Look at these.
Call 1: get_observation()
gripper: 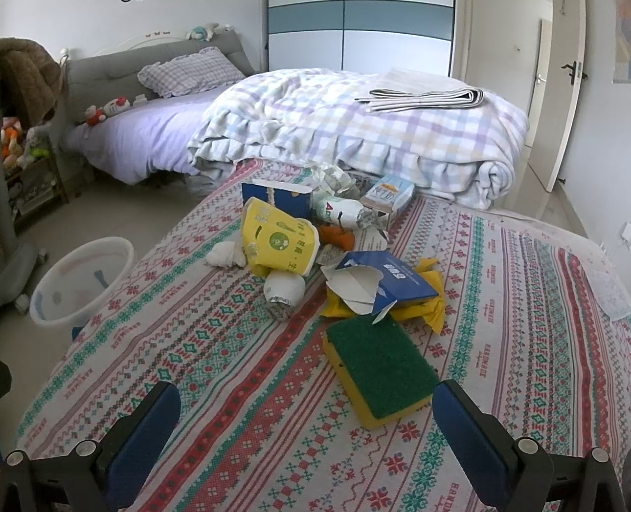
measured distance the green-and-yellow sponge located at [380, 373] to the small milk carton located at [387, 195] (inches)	10.8
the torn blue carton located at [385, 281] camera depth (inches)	9.7
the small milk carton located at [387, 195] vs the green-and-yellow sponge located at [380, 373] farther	small milk carton
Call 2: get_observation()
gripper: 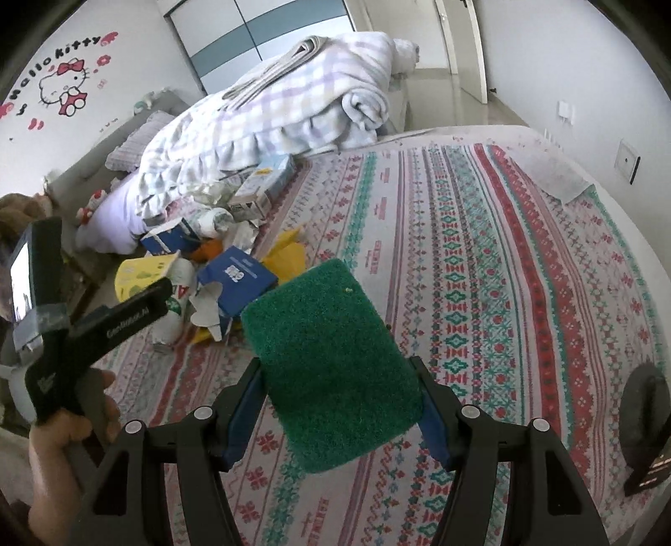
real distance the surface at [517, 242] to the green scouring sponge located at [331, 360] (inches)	7.7
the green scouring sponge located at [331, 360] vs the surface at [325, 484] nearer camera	green scouring sponge located at [331, 360]
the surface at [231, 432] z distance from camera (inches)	2.6
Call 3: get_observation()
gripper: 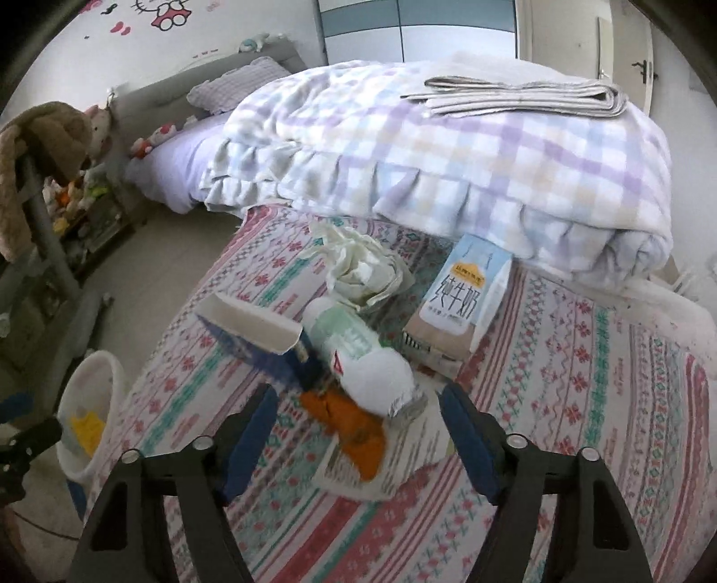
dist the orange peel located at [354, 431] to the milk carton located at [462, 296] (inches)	4.6
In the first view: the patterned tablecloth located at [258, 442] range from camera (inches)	6.9
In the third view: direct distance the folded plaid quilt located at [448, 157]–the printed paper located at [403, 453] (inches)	8.9
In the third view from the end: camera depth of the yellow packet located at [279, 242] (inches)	10.1
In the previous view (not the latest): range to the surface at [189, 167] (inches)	15.3
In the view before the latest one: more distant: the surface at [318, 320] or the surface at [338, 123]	surface at [338, 123]
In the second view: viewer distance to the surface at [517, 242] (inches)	7.3
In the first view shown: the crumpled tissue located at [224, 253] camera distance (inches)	12.6
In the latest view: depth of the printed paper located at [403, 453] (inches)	5.8
